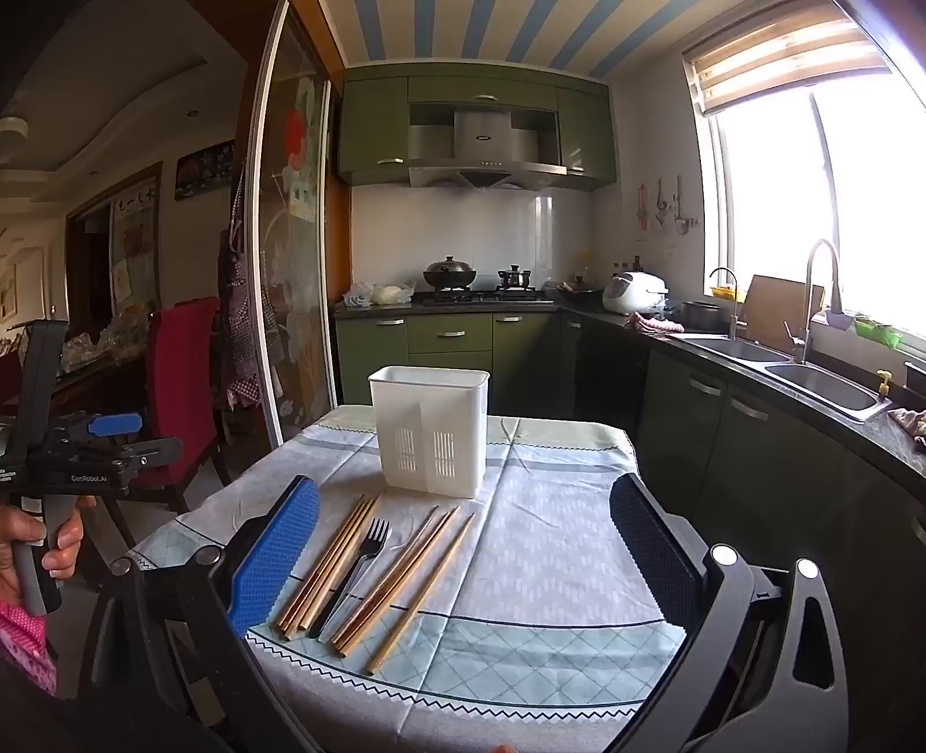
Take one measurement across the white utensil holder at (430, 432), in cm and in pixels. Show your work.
True size ≈ 16.6 cm
Edge pixels: (424, 492), (429, 368)
Size in the image = √((429 - 424)² + (492 - 368)²) = 124 px
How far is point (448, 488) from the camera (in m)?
0.451
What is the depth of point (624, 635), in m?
0.230
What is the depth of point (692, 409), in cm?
89.3
